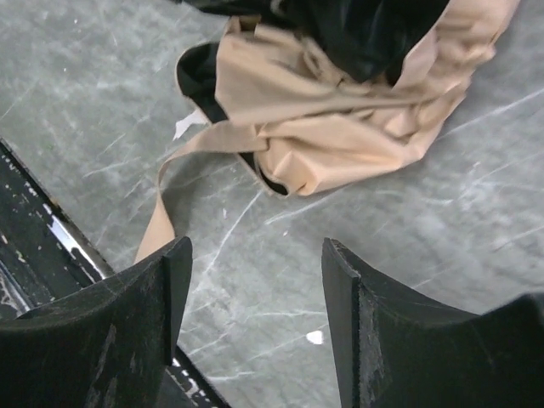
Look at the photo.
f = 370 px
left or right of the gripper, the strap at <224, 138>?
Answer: Left.
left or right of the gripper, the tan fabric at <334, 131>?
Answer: Right.
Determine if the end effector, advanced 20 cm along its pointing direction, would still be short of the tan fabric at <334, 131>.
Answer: No.
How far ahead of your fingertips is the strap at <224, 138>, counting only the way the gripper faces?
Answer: Approximately 0.105 m.
